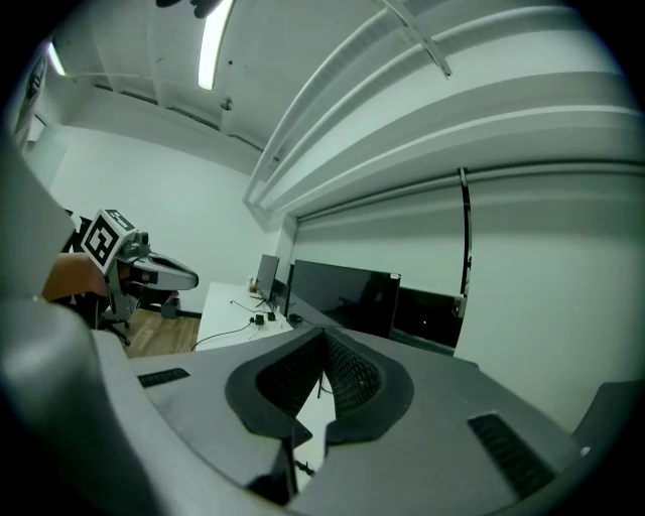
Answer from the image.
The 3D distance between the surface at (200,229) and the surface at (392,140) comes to 2.65 m.
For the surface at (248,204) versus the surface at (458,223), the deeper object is the surface at (248,204).
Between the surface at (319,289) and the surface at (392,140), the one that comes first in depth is the surface at (319,289).
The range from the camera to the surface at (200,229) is 1.99 m.
